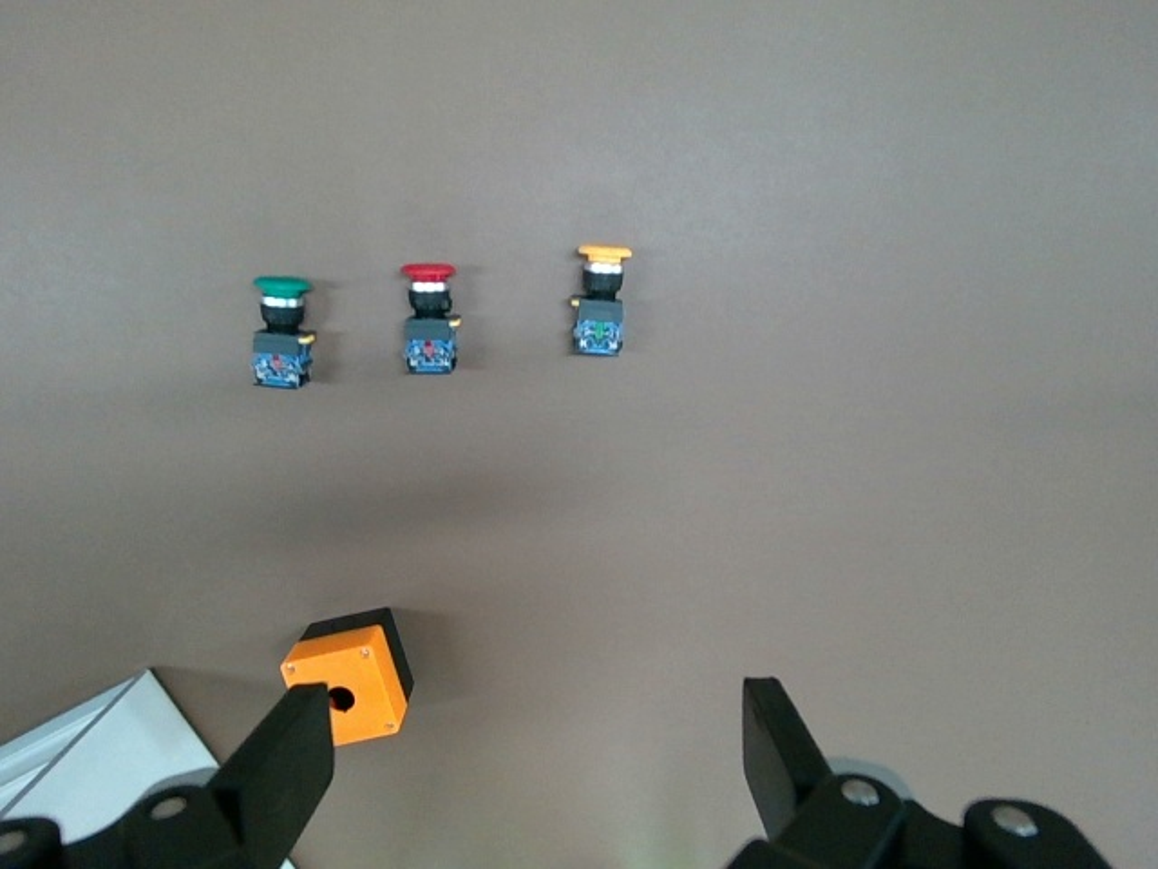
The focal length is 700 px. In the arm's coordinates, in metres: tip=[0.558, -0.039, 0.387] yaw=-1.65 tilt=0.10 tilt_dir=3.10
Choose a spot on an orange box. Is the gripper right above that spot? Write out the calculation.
Orange box: at (351, 652)
Going straight down, the gripper lands at: (561, 406)
Gap right in the image ~ -0.160 m
Gap up in the image ~ -0.172 m
Image right, in the arm's axes = (cos(yaw), sin(yaw)) = (cos(-1.65), sin(-1.65)) = (-0.079, -0.997)
Image up, in the arm's axes = (-sin(yaw), cos(yaw)) = (0.997, -0.079)
Move = gap right * image right + gap up * image up = -0.160 * (-0.079, -0.997) + (-0.172) * (0.997, -0.079) = (-0.159, 0.173) m
Target = tip + move = (0.558, -0.039) + (-0.159, 0.173) = (0.399, 0.134) m
Distance to move = sqrt((-0.159)**2 + 0.173**2) = 0.235 m
Lined up (within 0.02 m)? 0.235 >= 0.02, so no
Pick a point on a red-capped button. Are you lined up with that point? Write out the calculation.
Red-capped button: at (427, 272)
Going straight down, the gripper lands at: (561, 406)
Gap right in the image ~ -0.091 m
Gap up in the image ~ 0.103 m
Image right, in the arm's axes = (cos(yaw), sin(yaw)) = (cos(-1.65), sin(-1.65)) = (-0.079, -0.997)
Image up, in the arm's axes = (-sin(yaw), cos(yaw)) = (0.997, -0.079)
Move = gap right * image right + gap up * image up = -0.091 * (-0.079, -0.997) + 0.103 * (0.997, -0.079) = (0.110, 0.083) m
Target = tip + move = (0.558, -0.039) + (0.110, 0.083) = (0.668, 0.044) m
Distance to move = sqrt(0.110**2 + 0.083**2) = 0.138 m
Lined up (within 0.02 m)? 0.138 >= 0.02, so no
